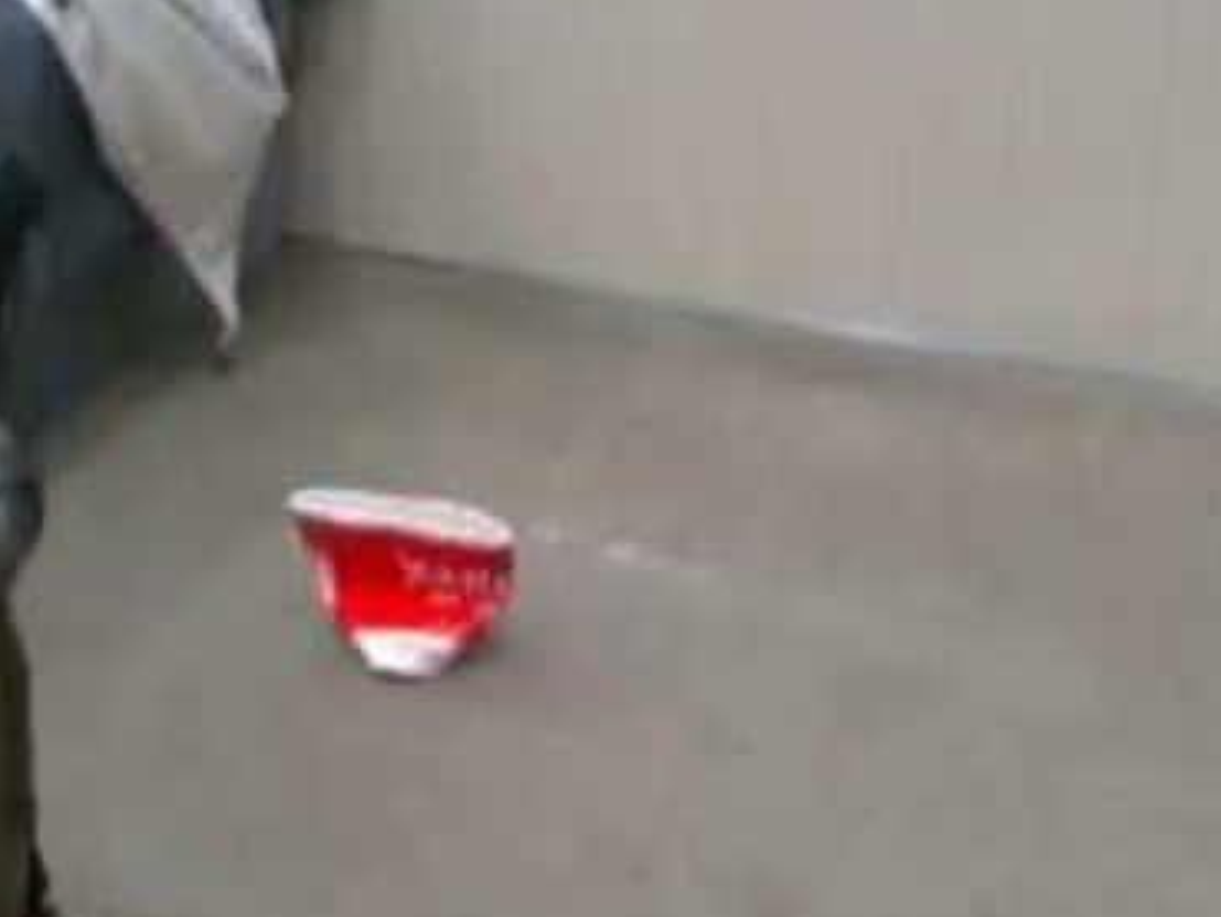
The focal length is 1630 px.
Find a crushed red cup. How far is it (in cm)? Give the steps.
Location: (405, 580)
Edges: (316, 585), (514, 585)
Size in the image = 514 - 316 = 198 px
Actual size: about 13.3 cm
Depth = focal length * actual size / size in the image = 1630 * 13.3 / 198 = 109.5 cm
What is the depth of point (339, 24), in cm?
168.5
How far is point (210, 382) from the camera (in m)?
1.448
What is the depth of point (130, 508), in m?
1.257
